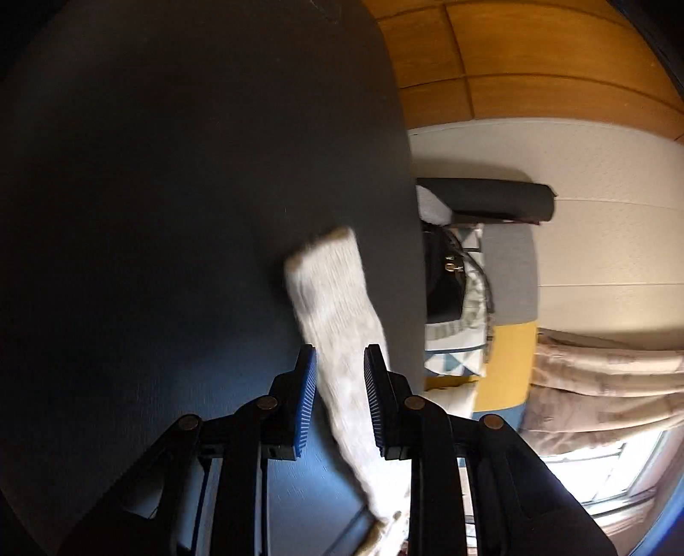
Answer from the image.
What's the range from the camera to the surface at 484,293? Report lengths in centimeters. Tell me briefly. The camera is separated from the surface at 484,293 by 72.5 cm.
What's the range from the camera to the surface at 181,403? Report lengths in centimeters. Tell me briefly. The camera is separated from the surface at 181,403 by 8.9 cm.
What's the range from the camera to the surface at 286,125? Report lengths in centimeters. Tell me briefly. The camera is separated from the surface at 286,125 by 14.6 cm.
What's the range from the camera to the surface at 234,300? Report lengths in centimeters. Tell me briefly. The camera is separated from the surface at 234,300 by 11.8 cm.
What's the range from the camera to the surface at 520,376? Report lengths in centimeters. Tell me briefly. The camera is separated from the surface at 520,376 by 79.5 cm.
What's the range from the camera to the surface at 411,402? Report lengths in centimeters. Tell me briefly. The camera is separated from the surface at 411,402 by 7.9 cm.
